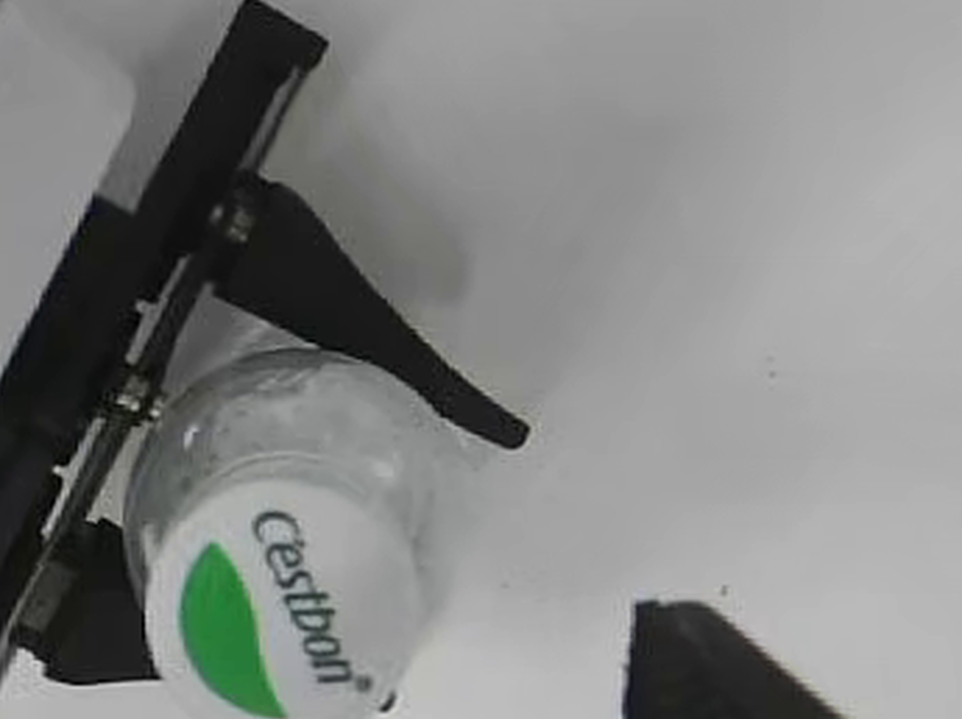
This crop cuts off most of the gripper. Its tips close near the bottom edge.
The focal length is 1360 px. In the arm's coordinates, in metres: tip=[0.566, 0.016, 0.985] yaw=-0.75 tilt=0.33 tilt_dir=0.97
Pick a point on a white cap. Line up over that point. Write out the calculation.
White cap: at (285, 600)
Spot straight below the gripper: (324, 615)
Error right in the picture ≈ -0.005 m
Error up in the picture ≈ 0.002 m
Picture right, in the arm's axes = (cos(yaw), sin(yaw)) = (cos(-0.75), sin(-0.75)) = (0.732, -0.682)
Picture up, in the arm's axes = (-sin(yaw), cos(yaw)) = (0.682, 0.732)
Move = error right * picture right + error up * picture up = -0.005 * (0.732, -0.682) + 0.002 * (0.682, 0.732) = (-0.002, 0.005) m
Target = tip + move = (0.566, 0.016) + (-0.002, 0.005) = (0.564, 0.021) m
Length of the move = sqrt((-0.002)^2 + 0.005^2) = 0.005 m
Lined up before the move (within 0.02 m)? 0.005 < 0.02, so yes
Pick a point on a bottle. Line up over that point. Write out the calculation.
Bottle: at (299, 483)
Spot straight below the gripper: (324, 615)
Error right in the picture ≈ -0.003 m
Error up in the picture ≈ 0.015 m
Picture right, in the arm's axes = (cos(yaw), sin(yaw)) = (cos(-0.75), sin(-0.75)) = (0.732, -0.682)
Picture up, in the arm's axes = (-sin(yaw), cos(yaw)) = (0.682, 0.732)
Move = error right * picture right + error up * picture up = -0.003 * (0.732, -0.682) + 0.015 * (0.682, 0.732) = (0.008, 0.013) m
Target = tip + move = (0.566, 0.016) + (0.008, 0.013) = (0.574, 0.029) m
Length of the move = sqrt(0.008^2 + 0.013^2) = 0.015 m
Lined up before the move (within 0.02 m)? 0.015 < 0.02, so yes
